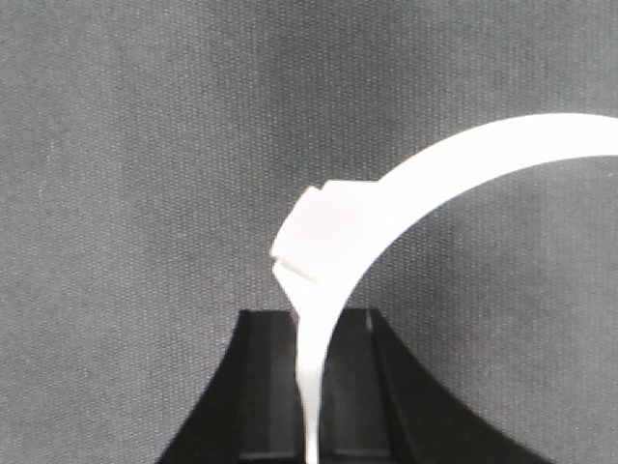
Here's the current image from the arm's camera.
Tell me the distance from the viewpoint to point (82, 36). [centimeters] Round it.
Close to 21 cm.
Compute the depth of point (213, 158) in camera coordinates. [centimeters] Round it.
Its depth is about 21 cm.
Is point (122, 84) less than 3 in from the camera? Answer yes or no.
no
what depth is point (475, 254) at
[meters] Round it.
Maybe 0.20 m.
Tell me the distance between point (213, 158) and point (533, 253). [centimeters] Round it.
My estimate is 14 cm.
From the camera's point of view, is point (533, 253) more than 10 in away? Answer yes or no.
no
